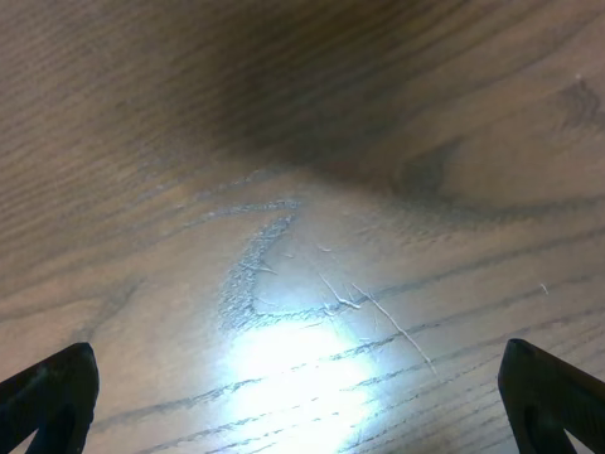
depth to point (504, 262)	0.18 meters.
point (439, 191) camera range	0.18 meters.
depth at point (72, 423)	0.08 meters.
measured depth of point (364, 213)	0.18 meters.
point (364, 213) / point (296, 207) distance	0.03 meters.
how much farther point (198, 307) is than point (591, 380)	0.12 meters.
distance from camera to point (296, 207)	0.18 meters.
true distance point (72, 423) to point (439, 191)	0.15 meters.
